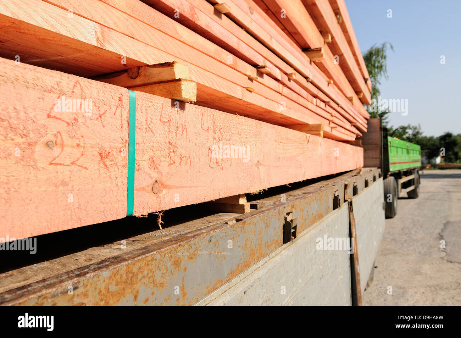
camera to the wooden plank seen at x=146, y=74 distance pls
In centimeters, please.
78.4cm
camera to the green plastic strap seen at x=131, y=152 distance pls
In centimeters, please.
68.3cm
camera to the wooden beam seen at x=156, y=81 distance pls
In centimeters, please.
78.1cm
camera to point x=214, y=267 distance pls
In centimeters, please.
78.0cm
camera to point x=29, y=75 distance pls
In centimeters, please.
56.8cm
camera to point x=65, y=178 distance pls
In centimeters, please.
60.3cm
